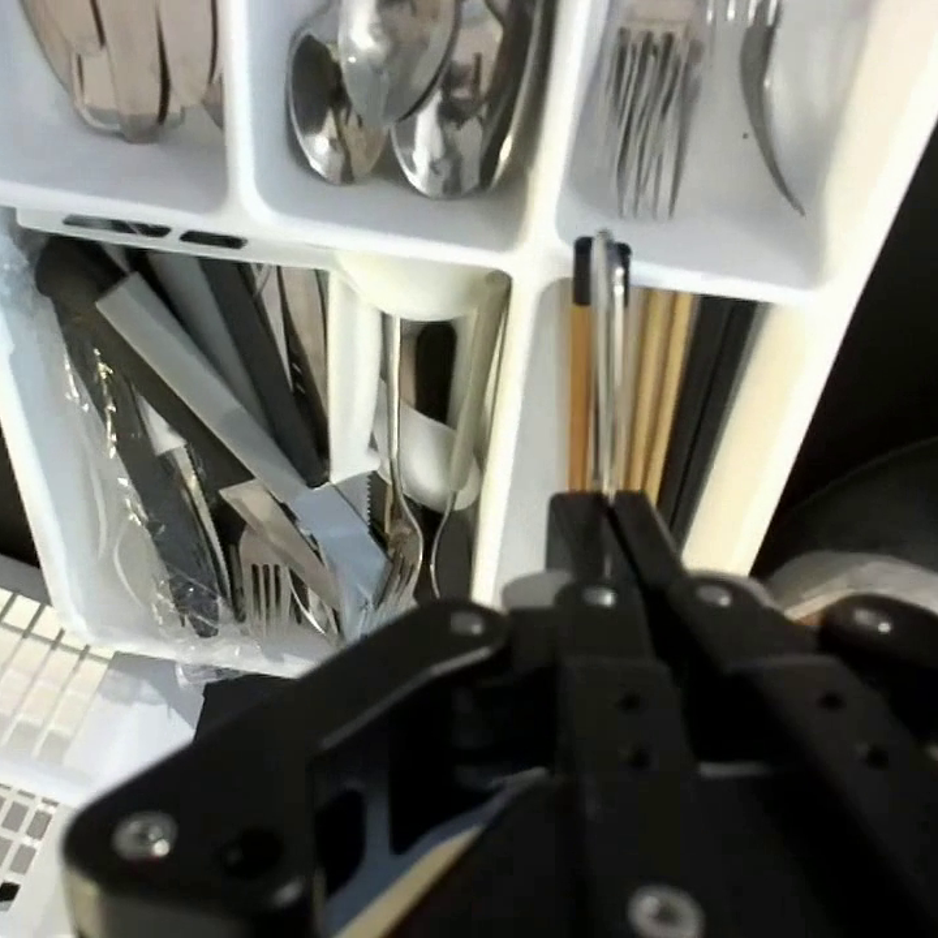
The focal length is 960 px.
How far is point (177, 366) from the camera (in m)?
0.334
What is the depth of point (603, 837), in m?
0.076
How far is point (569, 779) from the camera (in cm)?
8.7
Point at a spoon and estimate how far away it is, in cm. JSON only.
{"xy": [409, 56], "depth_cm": 27.3}
